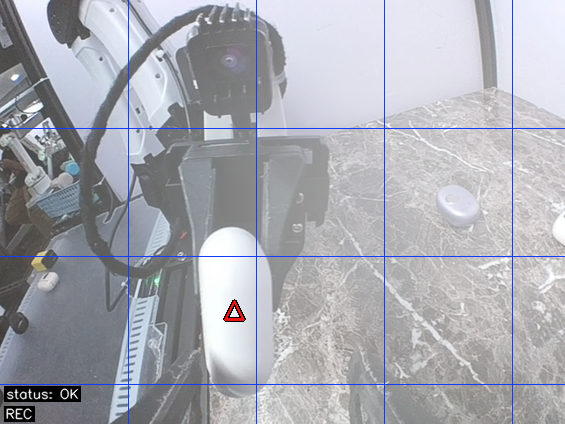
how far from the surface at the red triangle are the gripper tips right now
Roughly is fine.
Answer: 25 millimeters
